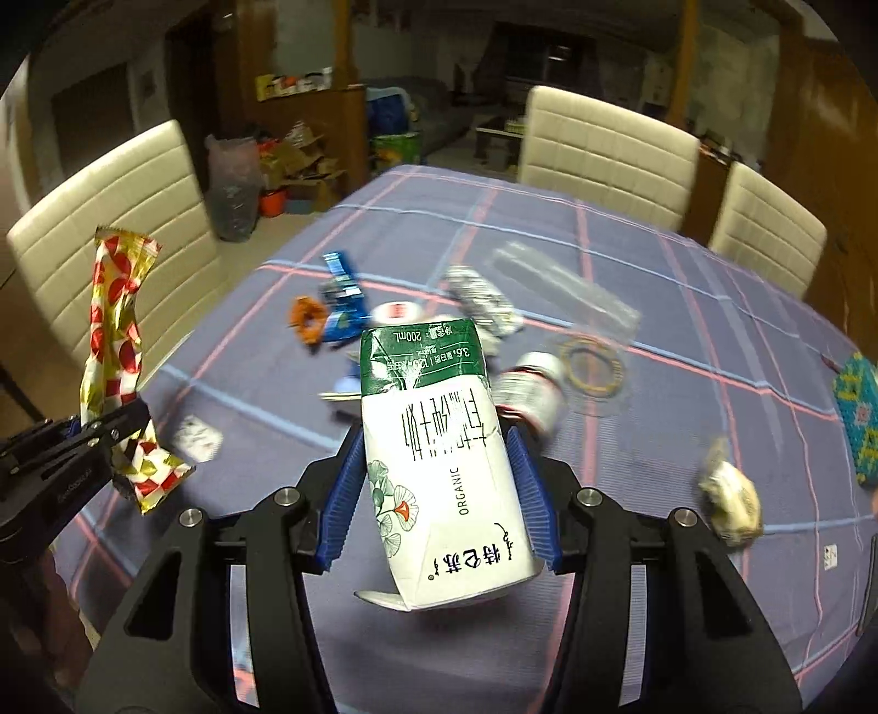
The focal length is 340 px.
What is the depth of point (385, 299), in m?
0.307
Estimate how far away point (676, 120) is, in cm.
119.1
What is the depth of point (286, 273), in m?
0.333
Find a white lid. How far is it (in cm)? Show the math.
Pixel: (544, 363)
Edge pixels: (523, 355), (564, 372)
Apparent span = √((564 - 523)² + (372 - 355)²) = 44 px
Physical span ≈ 3.0 cm
Depth = focal length × physical span / apparent span = 340 × 3.0 / 44 = 23.2 cm
